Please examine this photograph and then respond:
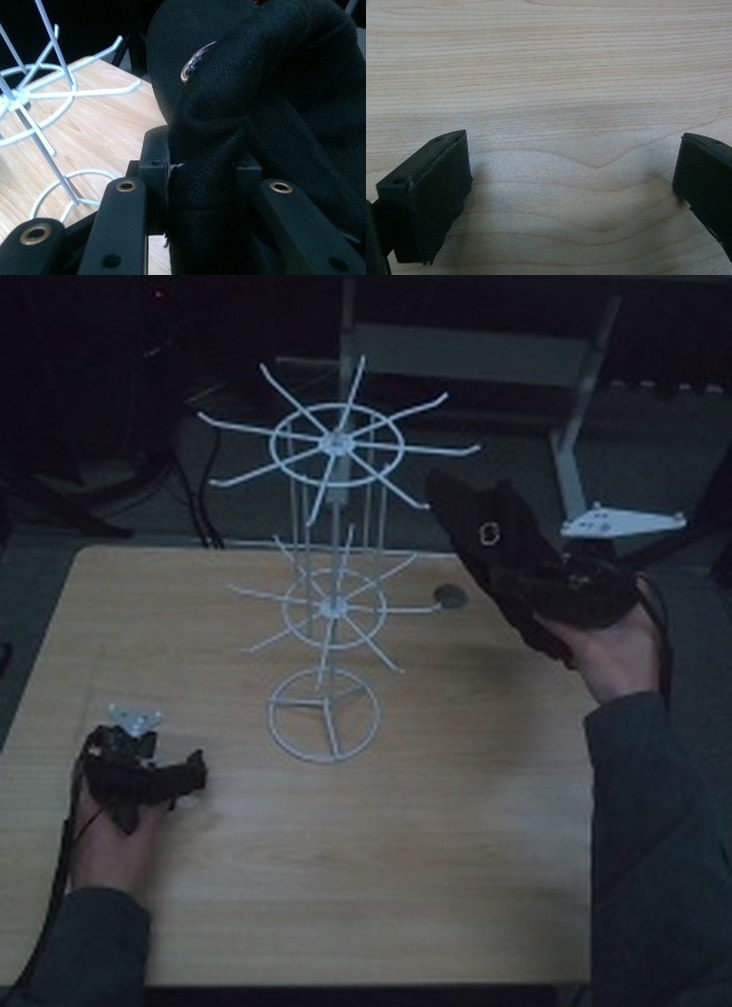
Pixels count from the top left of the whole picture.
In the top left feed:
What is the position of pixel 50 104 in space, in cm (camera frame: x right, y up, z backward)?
(-29.0, 7.2, -52.4)

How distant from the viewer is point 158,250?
1.042ft

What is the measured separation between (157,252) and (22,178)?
262 mm

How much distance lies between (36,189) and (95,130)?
144 millimetres

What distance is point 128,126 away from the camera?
0.473 m

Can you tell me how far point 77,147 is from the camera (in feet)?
1.420

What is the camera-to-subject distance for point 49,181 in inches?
15.57

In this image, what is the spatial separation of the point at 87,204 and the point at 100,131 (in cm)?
15.1

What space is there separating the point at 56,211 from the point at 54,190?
0.127ft

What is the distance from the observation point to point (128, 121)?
48.3cm

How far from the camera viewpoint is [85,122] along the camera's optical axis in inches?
18.86

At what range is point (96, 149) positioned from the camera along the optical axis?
0.430 m

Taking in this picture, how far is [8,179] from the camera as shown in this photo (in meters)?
0.393

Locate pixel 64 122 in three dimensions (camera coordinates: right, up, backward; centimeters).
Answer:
(-23.6, 3.1, -47.9)
